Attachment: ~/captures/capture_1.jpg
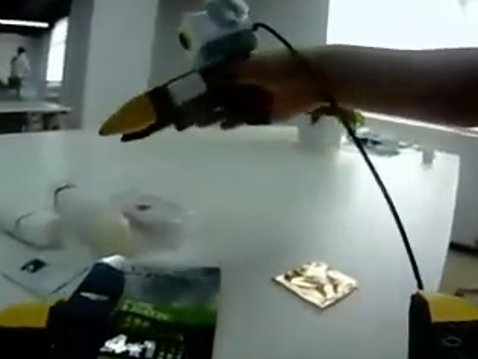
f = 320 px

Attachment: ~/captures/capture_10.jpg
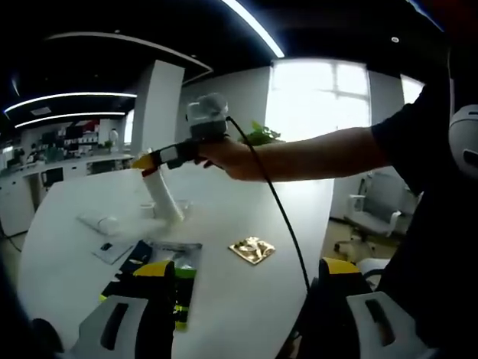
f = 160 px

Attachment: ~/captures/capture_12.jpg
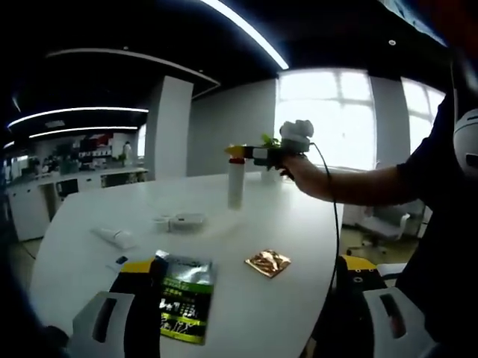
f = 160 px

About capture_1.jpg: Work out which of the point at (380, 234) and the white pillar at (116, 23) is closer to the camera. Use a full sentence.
Between the point at (380, 234) and the white pillar at (116, 23), the one more in the foreground is the point at (380, 234).
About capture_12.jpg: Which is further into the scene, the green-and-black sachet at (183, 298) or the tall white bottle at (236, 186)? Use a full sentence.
Between the green-and-black sachet at (183, 298) and the tall white bottle at (236, 186), the more distant from the lens is the tall white bottle.
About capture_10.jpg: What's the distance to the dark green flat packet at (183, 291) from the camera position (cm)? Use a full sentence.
The camera's distance to the dark green flat packet at (183, 291) comes out to 15.3 centimetres.
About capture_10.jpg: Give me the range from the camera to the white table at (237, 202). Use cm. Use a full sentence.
Relative to the camera, the white table at (237, 202) sits at a depth of 50.3 centimetres.
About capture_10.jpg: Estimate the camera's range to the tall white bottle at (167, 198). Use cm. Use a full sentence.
In camera coordinates, the tall white bottle at (167, 198) has a depth of 29.4 centimetres.
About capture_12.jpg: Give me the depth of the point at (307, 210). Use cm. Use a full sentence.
The depth at the point at (307, 210) is 56.4 centimetres.
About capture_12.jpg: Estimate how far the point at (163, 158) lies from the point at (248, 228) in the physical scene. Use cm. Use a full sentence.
Between the point at (248, 228) and the point at (163, 158), the distance is 273.2 centimetres.
